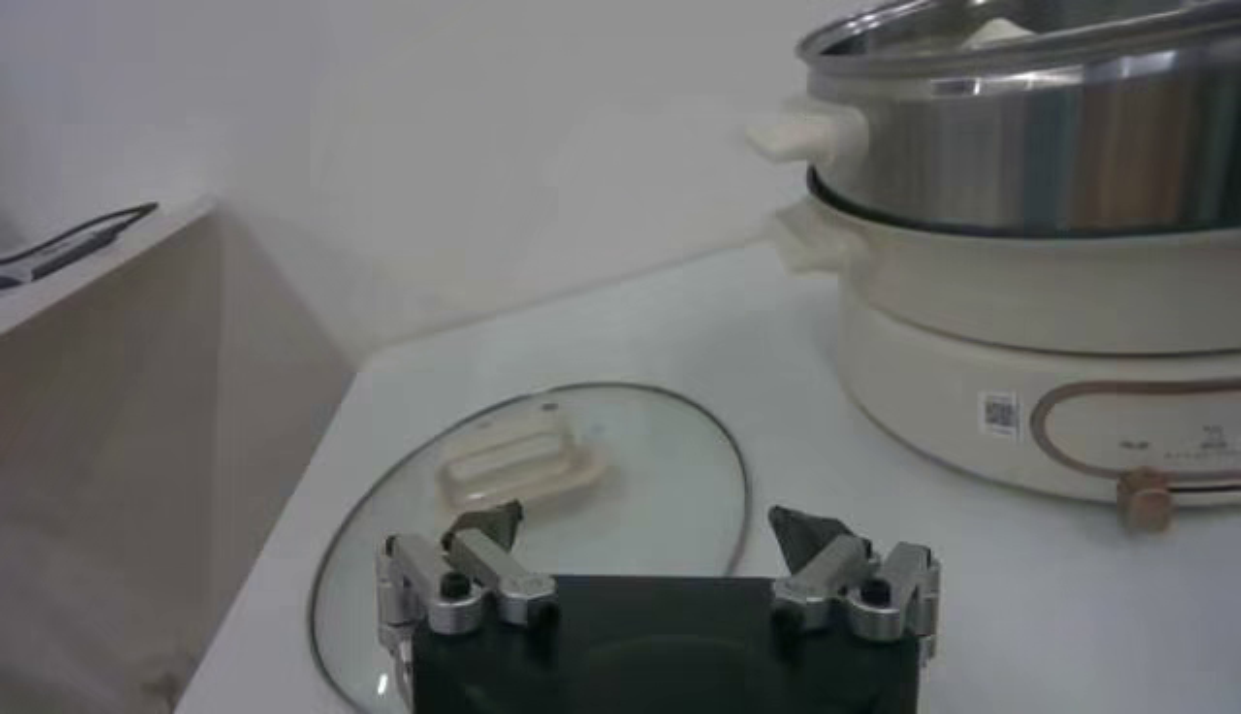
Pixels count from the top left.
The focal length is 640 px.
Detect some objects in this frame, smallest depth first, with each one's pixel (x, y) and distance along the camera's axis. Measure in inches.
stainless steel steamer pot: [1024, 119]; 9.2 in
white electric cooker: [1024, 214]; 9.8 in
glass pot lid: [607, 478]; 16.6 in
black electronic device: [97, 233]; 19.3 in

